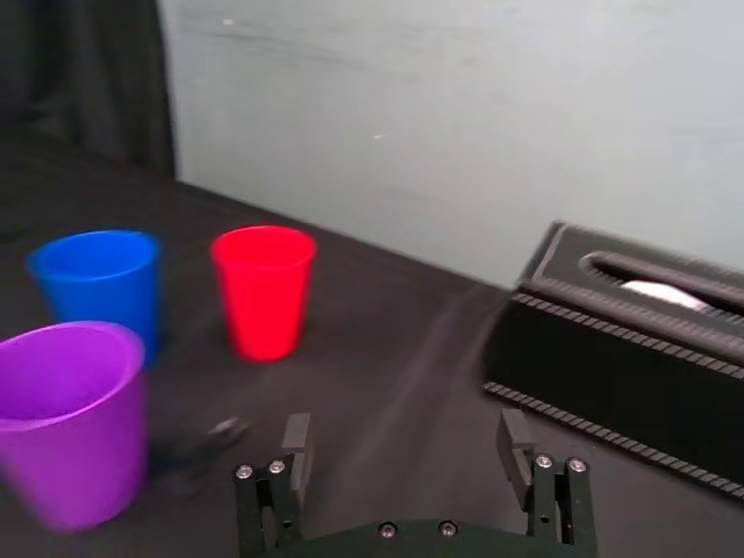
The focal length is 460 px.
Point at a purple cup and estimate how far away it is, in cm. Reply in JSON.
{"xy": [73, 421], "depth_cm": 16.8}
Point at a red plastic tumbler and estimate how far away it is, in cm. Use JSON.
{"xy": [270, 302], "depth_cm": 29.2}
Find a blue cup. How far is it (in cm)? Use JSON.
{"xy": [86, 260], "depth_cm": 29.7}
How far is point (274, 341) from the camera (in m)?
0.317
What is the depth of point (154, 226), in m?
0.491
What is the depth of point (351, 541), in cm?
11.9
